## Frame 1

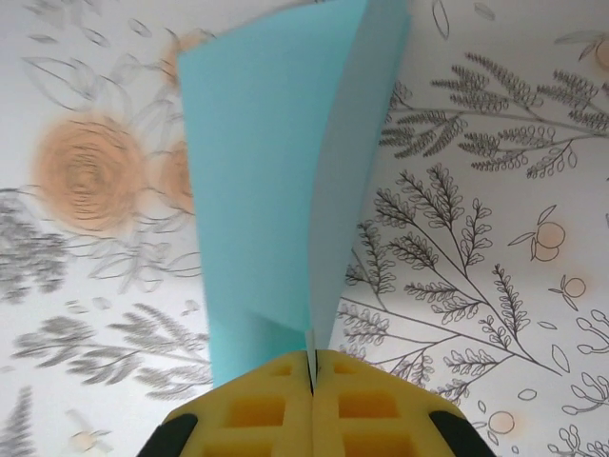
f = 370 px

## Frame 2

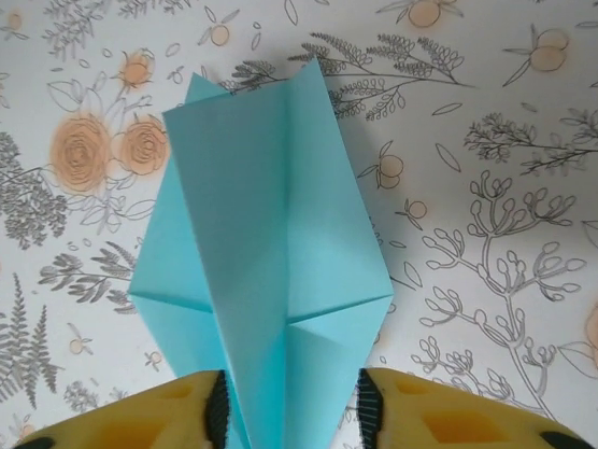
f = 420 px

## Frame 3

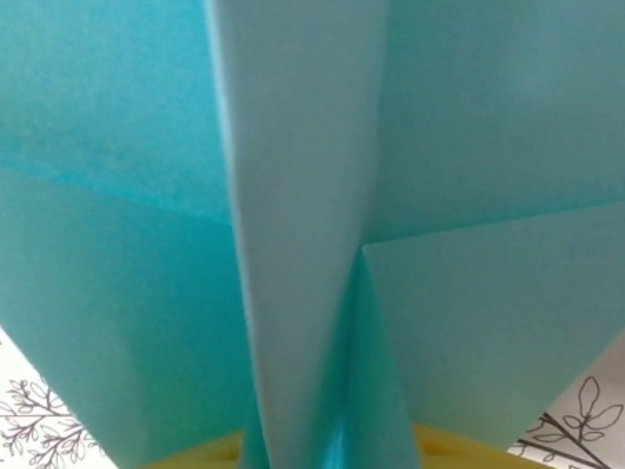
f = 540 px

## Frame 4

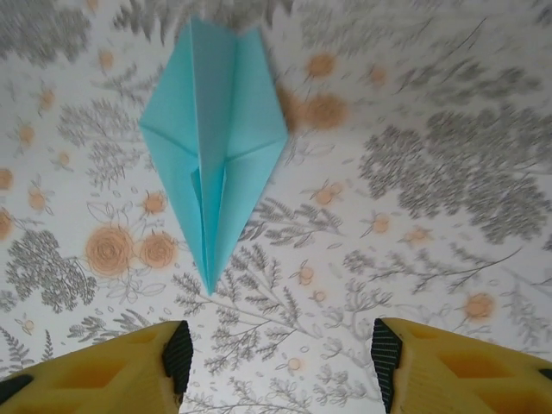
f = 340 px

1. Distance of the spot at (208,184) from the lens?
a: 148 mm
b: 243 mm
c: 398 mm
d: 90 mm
b
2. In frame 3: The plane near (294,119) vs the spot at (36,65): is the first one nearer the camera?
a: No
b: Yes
b
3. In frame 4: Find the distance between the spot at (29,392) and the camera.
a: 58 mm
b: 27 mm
a
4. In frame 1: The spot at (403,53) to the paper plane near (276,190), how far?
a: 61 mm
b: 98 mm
a
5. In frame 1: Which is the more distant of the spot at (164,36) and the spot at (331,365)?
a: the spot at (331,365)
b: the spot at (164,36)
b
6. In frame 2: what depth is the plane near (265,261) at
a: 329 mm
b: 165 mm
b
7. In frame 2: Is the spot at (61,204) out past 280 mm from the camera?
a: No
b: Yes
a
